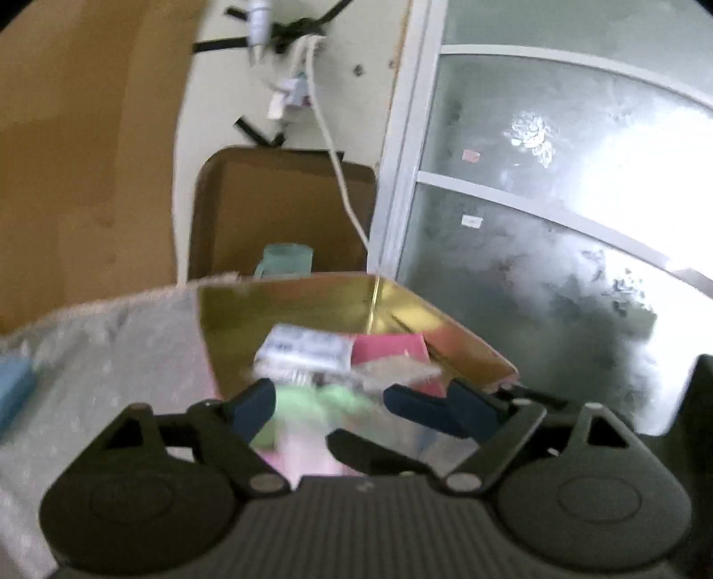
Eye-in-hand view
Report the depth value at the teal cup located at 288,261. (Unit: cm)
49.2
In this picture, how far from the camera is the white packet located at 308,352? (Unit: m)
0.349
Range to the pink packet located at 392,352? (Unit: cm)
43.3
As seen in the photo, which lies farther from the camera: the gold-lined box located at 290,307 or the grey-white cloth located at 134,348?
gold-lined box
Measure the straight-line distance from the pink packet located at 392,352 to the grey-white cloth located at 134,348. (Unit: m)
0.344
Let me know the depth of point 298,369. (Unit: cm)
32.8
